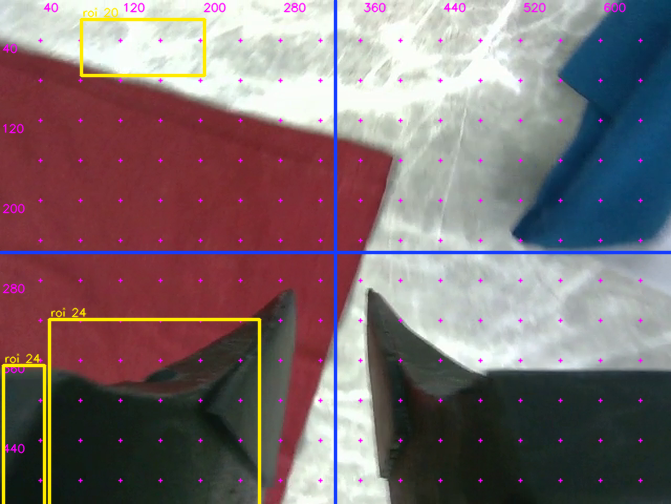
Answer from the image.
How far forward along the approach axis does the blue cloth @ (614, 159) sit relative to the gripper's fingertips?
Still 2.4 cm.
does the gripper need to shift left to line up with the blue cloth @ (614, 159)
no
